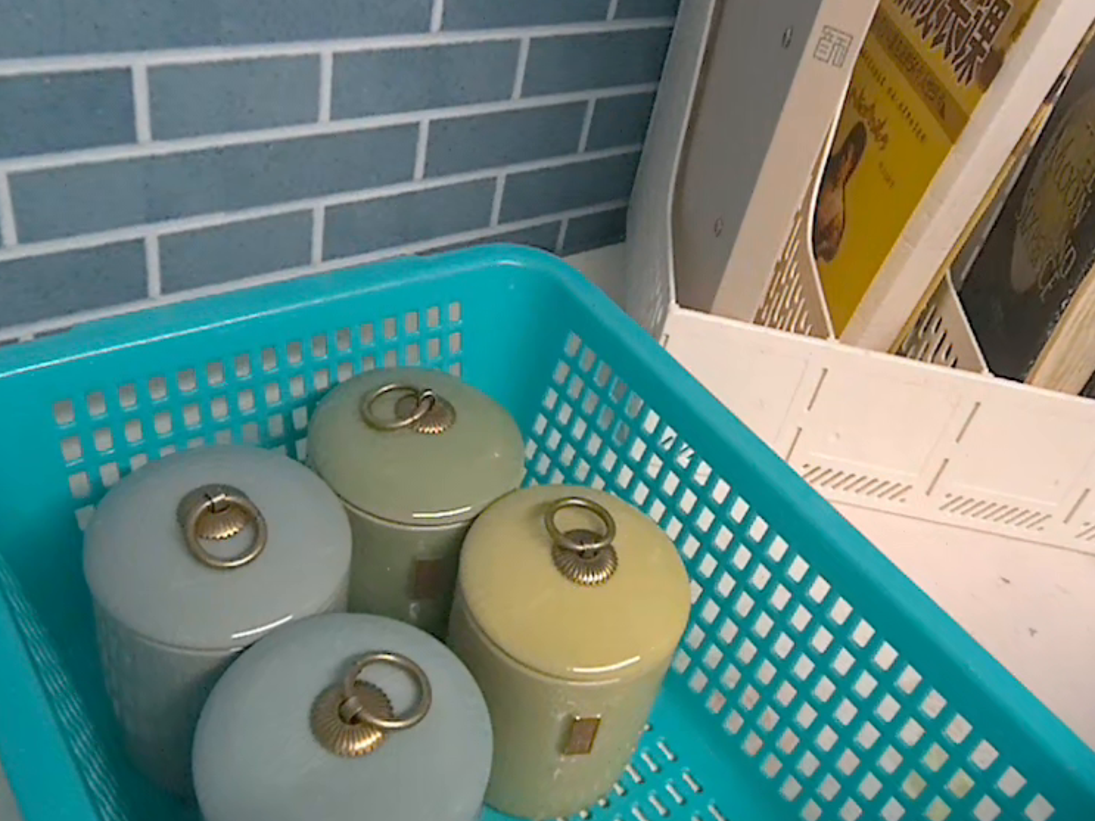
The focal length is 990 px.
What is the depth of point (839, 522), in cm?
35.1
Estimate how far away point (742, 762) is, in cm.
38.6
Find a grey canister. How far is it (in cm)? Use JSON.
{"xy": [214, 546], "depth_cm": 30.3}
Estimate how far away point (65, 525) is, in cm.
35.1
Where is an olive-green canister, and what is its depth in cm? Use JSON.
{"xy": [411, 435], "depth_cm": 35.5}
